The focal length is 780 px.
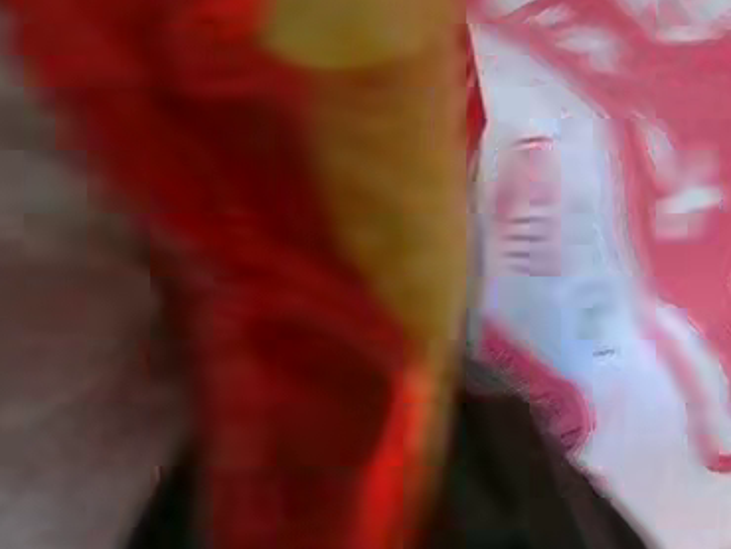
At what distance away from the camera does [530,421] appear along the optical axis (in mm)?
71

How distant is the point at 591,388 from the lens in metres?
0.118

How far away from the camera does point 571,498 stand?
0.225ft

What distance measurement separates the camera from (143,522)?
0.063m

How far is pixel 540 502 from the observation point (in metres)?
0.067
